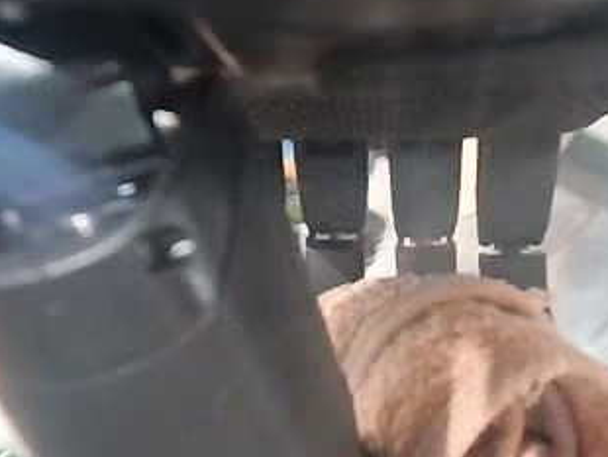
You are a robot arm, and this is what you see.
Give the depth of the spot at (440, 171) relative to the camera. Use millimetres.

132 mm.

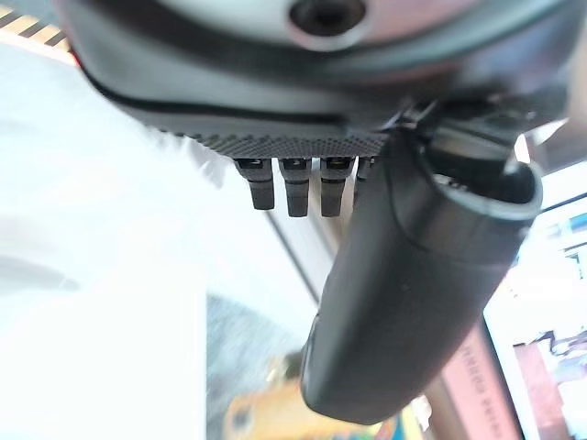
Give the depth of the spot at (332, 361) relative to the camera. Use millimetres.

80 mm.

